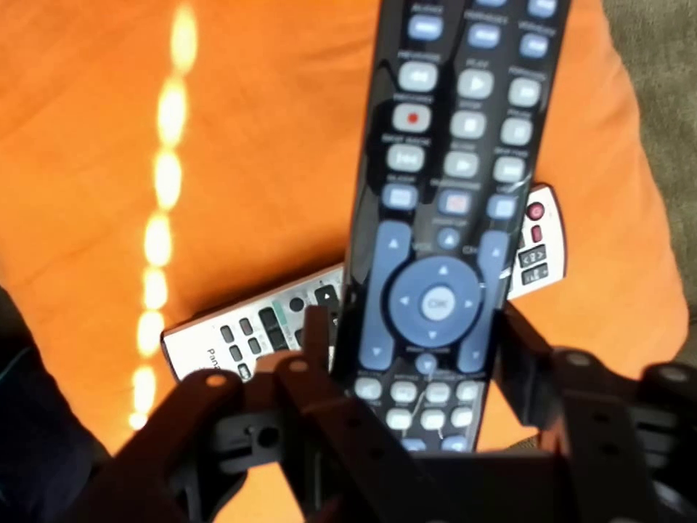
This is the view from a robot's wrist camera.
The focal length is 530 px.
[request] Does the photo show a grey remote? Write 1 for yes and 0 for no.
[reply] 1
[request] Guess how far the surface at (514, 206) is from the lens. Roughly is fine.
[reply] Approximately 0.14 meters.
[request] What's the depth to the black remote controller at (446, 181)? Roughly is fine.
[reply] Approximately 0.14 meters.
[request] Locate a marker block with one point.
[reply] This photo doesn't show any marker block.
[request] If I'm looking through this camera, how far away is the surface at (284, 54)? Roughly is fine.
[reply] Approximately 0.22 meters.
